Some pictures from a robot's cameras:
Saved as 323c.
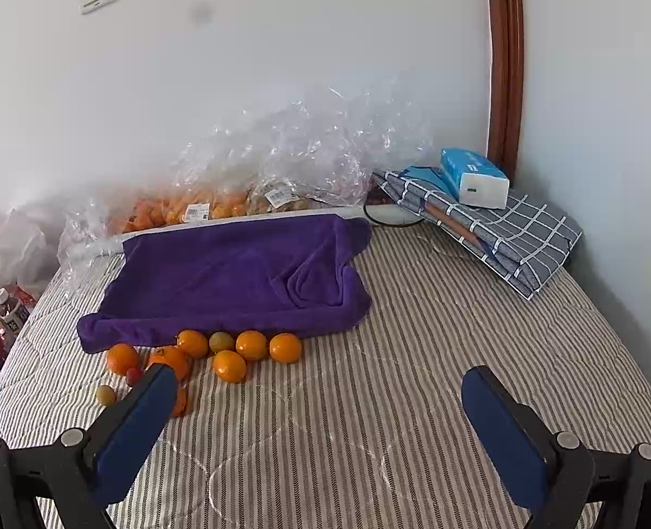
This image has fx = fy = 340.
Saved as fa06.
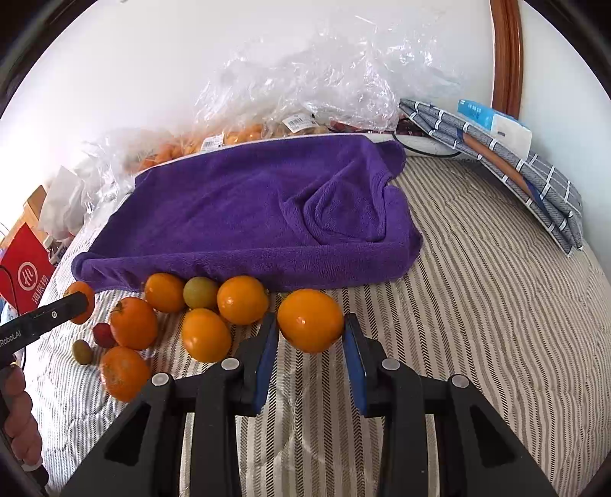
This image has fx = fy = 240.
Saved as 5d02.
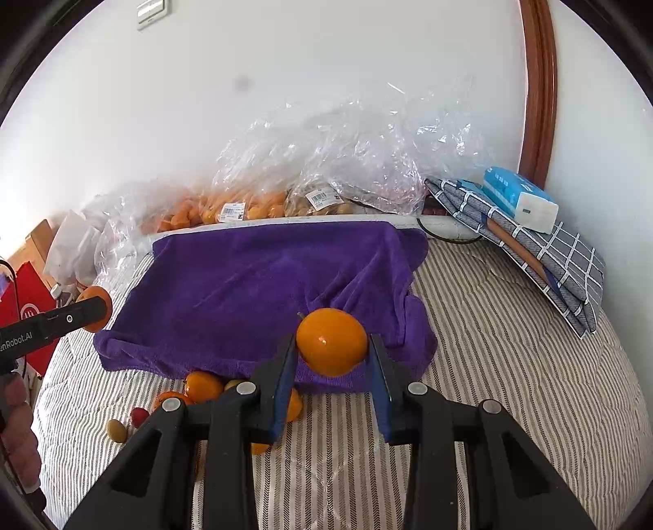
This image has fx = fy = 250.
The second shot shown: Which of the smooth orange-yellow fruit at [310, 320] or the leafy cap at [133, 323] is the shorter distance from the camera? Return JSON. {"result": "smooth orange-yellow fruit"}
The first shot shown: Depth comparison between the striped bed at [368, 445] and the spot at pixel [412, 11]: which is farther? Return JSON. {"result": "spot at pixel [412, 11]"}
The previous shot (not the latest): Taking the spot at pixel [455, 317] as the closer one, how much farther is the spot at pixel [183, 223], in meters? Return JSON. {"result_m": 0.097}
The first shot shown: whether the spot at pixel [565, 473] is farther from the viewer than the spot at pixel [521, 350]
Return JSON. {"result": false}
